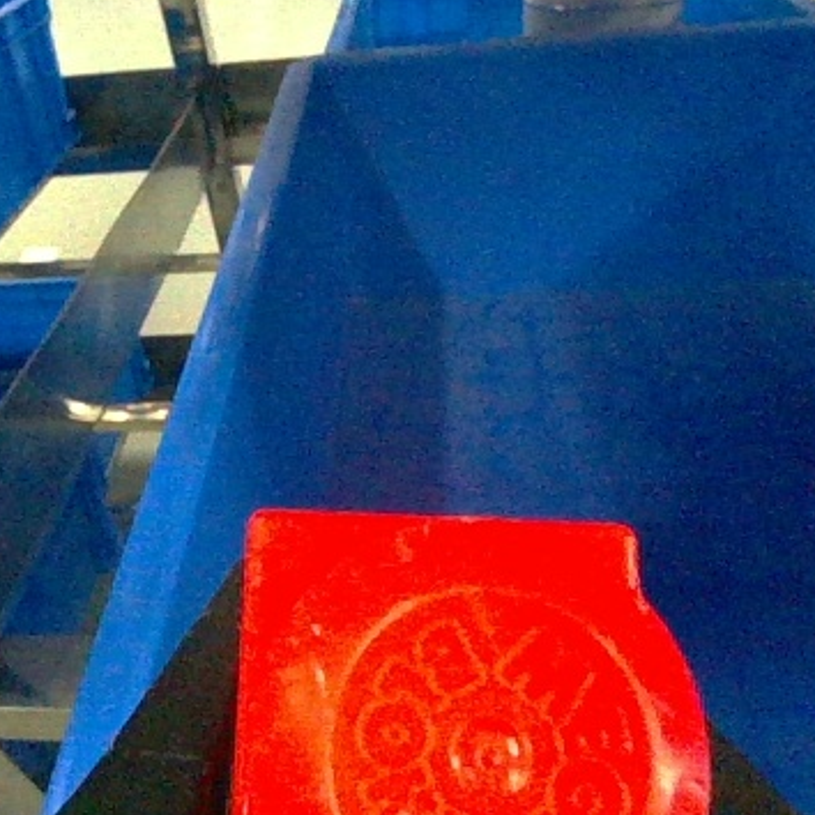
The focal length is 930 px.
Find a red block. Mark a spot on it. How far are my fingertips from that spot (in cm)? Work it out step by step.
Where the fingertips would meet: at (396, 596), depth ≈ 10.1 cm
Red block: at (473, 724), depth ≈ 6.4 cm
Ahead = object depth - fingertip depth = 6.4 - 10.1 = -3.7 cm
Right of the fingertips ≈ 0.2 cm
Down from the fingertips ≈ 0.0 cm
Straight-line distance = √(ahead² + right² + down²) = √((-3.7)² + 0.2² + 0.0²) = 3.7 cm
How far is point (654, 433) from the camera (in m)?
0.514
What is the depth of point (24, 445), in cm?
53.3
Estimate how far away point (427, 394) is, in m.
0.560
